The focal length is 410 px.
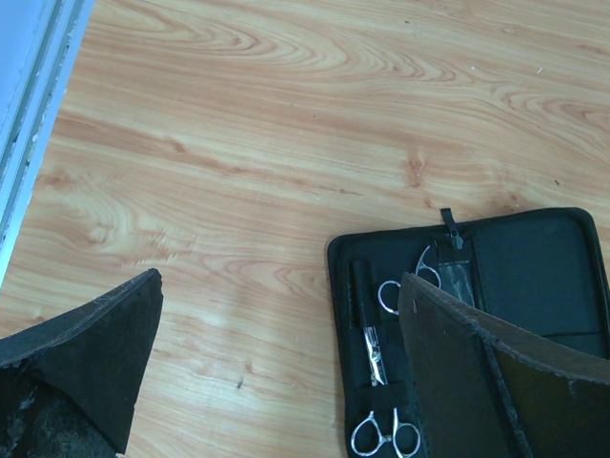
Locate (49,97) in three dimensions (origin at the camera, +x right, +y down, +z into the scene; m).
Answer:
(-0.239, -0.122, 0.369)

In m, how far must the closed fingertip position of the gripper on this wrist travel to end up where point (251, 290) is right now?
0.200

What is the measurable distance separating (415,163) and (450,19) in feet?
0.491

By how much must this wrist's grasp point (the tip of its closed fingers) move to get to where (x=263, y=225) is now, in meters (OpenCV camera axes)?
(-0.026, -0.022, 0.204)

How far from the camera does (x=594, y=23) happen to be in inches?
16.21

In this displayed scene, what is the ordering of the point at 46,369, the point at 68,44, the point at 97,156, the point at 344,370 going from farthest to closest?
the point at 68,44 > the point at 97,156 > the point at 344,370 > the point at 46,369

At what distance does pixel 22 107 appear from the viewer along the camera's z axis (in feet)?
1.229

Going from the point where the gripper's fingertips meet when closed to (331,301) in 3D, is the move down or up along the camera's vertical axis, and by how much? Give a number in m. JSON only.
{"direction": "down", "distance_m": 0.042}

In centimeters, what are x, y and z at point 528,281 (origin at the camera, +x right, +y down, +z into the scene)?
(17.9, 4.3, 33.9)

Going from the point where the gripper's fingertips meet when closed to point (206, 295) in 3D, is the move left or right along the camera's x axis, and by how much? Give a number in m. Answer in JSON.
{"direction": "left", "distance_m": 0.073}

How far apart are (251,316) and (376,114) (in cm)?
21.1

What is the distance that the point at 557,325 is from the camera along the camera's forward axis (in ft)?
1.083

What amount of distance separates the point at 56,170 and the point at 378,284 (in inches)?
11.54

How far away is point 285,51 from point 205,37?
0.247 ft

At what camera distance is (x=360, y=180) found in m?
0.366

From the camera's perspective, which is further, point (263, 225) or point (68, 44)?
point (68, 44)

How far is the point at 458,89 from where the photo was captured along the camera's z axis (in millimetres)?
389

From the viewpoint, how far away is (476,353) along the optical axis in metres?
0.093

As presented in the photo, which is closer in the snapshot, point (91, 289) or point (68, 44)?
point (91, 289)

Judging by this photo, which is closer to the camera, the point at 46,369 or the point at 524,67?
the point at 46,369

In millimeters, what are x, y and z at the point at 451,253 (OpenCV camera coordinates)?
(121, 20, 349)

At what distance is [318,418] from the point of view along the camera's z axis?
33.1 cm

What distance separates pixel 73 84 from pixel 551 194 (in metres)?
0.441

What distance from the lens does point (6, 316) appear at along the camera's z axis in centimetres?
32.4

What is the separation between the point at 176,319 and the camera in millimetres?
334

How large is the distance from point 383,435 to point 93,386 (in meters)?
0.281

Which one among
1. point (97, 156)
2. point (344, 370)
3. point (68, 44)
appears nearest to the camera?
point (344, 370)
